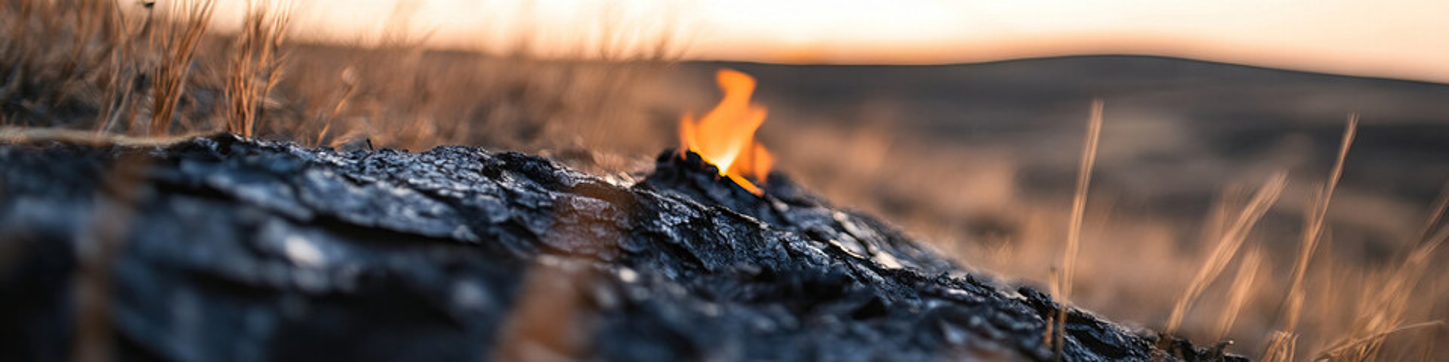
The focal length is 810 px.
How broad is the fire at (731, 133)?
8.9 cm
Please tell me the depth of the fire at (731, 133) as seen from the camera.
81.3 cm
